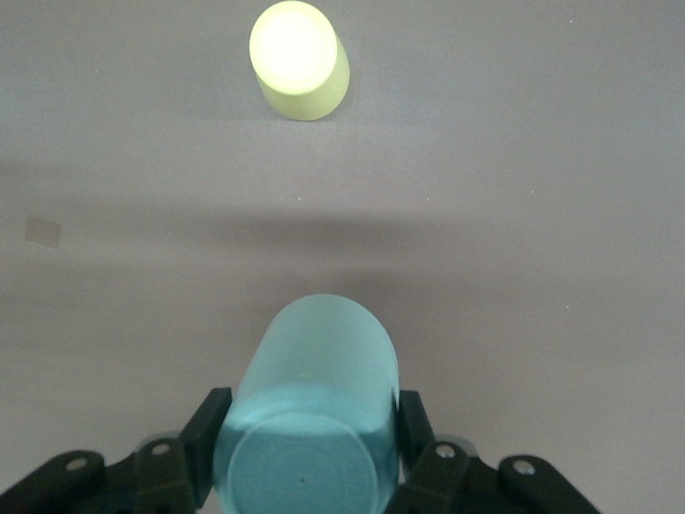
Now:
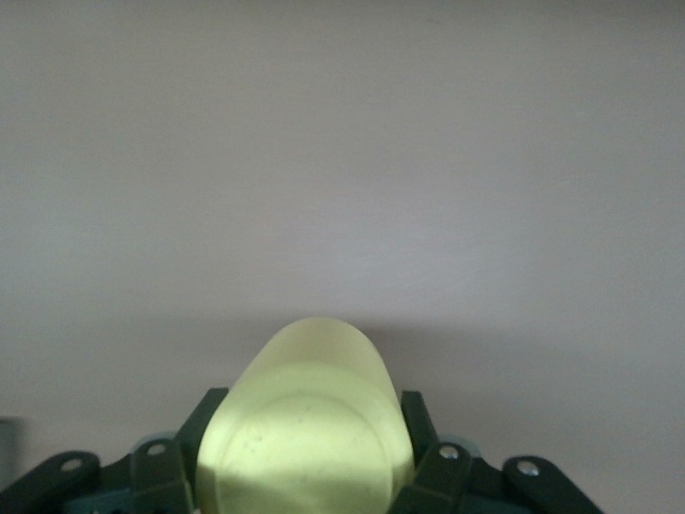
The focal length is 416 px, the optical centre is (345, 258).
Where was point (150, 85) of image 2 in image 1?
out of view
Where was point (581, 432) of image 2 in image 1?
[406, 129]
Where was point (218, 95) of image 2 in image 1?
out of view
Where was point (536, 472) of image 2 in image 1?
on the gripper
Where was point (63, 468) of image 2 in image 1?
on the gripper
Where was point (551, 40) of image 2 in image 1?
out of view
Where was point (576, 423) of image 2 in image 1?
[402, 122]
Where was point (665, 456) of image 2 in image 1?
[466, 143]
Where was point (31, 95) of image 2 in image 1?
out of view
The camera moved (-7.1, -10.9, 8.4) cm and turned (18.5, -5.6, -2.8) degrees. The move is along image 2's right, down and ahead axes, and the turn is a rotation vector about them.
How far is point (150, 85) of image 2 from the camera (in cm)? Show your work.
Same point in image 1: out of view, so can't triangulate
Depth ≈ 33.2 cm
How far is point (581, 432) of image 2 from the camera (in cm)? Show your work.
Same point in image 1: (406, 129)
Lens distortion: small
With the camera's turn undone = (406, 129) rotated by (-18.5, 5.6, 2.8) degrees = (448, 270)
Parallax in y = 270 - 432 = -162 px
Pixels from centre = 270 - 258 = 12 px
Depth = (focal length · move down - pixels from centre · move ahead) / parallax = (416 · (-10.9) - 12 · 8.4) / (-162) = (-4534.4 - 100.8) / (-162) = -4635.2 / (-162) = 28.6 cm
